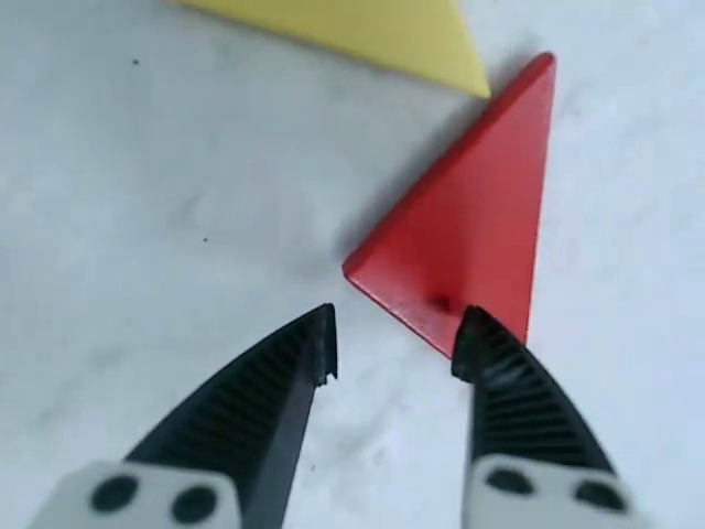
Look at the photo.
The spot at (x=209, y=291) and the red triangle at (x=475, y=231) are 7.4 cm apart.
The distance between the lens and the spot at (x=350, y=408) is 15.1 cm.
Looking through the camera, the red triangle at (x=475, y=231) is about 13.4 cm away.
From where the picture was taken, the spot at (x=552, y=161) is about 13.5 cm away.
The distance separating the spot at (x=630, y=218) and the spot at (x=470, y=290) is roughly 5.1 cm.
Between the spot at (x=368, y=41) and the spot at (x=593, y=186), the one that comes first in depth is the spot at (x=368, y=41).
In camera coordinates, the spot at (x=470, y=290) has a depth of 14.0 cm.
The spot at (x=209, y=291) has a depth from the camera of 13.5 cm.
